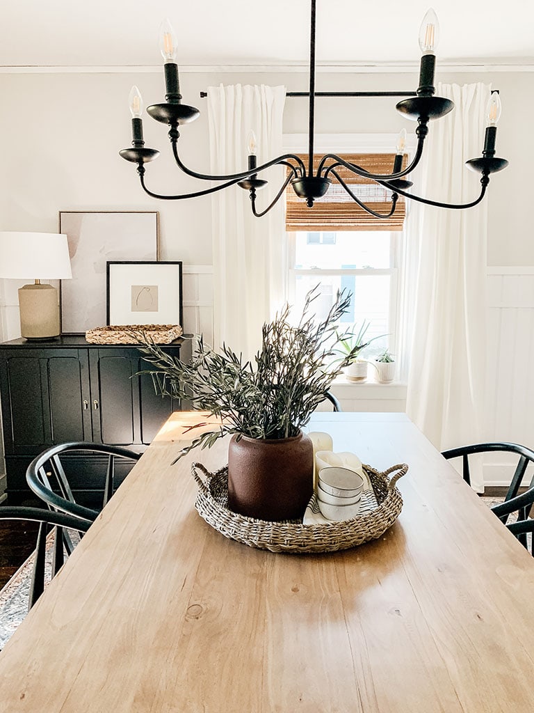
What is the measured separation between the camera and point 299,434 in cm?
127

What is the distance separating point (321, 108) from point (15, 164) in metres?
1.94

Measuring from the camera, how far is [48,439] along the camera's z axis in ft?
10.5

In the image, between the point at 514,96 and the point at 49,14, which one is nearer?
the point at 49,14

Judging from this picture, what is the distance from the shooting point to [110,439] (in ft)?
10.5

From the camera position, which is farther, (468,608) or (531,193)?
(531,193)

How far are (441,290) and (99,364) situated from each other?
210 centimetres

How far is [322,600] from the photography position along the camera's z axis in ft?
3.34

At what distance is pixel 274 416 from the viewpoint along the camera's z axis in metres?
1.24

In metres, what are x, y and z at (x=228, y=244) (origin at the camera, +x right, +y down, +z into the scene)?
(-0.24, -0.68, 3.33)

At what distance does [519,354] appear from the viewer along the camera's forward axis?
140 inches

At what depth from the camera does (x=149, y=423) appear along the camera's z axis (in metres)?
3.17

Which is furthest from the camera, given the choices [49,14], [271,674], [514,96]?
[514,96]

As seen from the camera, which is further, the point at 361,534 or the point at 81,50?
the point at 81,50

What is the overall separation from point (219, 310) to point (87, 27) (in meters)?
1.63

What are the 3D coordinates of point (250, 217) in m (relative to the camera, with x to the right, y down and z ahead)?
(-0.10, -0.85, 3.32)

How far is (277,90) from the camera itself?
325 cm

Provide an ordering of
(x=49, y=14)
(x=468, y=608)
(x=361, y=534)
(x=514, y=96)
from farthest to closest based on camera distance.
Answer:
(x=514, y=96) → (x=49, y=14) → (x=361, y=534) → (x=468, y=608)

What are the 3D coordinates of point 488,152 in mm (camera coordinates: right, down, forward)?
(565, -519, 1390)

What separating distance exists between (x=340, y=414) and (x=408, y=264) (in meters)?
1.51

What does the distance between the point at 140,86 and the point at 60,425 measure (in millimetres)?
2109

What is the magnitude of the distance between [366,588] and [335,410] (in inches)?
61.6

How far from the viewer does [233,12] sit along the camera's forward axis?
2.59 m
